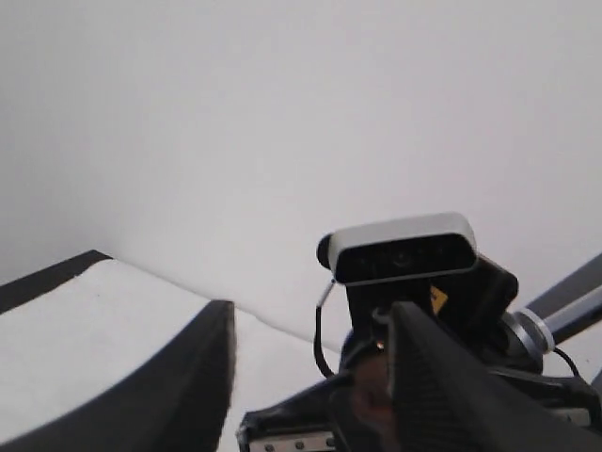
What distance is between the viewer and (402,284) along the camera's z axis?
0.242 meters

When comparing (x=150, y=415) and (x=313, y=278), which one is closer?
(x=150, y=415)

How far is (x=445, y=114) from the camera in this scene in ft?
1.953

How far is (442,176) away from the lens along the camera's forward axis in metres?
0.623

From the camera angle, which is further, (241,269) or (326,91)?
(241,269)

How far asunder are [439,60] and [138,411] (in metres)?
0.578

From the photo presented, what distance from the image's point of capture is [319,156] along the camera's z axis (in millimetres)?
668

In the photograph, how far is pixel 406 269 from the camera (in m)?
0.236

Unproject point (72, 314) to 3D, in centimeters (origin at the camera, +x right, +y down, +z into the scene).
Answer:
(-31.4, 14.8, 64.4)

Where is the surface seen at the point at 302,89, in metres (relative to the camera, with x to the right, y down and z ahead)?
(0.001, -0.160, 0.640)

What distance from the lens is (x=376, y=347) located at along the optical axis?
0.701 ft

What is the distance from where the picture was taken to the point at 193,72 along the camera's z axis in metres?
0.682

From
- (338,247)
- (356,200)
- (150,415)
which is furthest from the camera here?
(356,200)

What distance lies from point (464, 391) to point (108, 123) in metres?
0.771

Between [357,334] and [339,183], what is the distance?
17.70 inches

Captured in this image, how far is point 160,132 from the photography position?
0.731 meters

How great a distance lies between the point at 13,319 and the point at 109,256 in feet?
0.790

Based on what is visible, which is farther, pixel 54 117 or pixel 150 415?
pixel 54 117

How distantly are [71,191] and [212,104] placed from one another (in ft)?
1.048

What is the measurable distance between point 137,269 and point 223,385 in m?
0.756

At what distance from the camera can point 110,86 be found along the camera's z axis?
2.385ft

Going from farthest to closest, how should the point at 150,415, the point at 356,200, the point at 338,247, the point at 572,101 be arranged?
1. the point at 356,200
2. the point at 572,101
3. the point at 338,247
4. the point at 150,415

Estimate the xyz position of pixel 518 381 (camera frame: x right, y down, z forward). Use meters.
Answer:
(0.098, 0.079, 0.211)
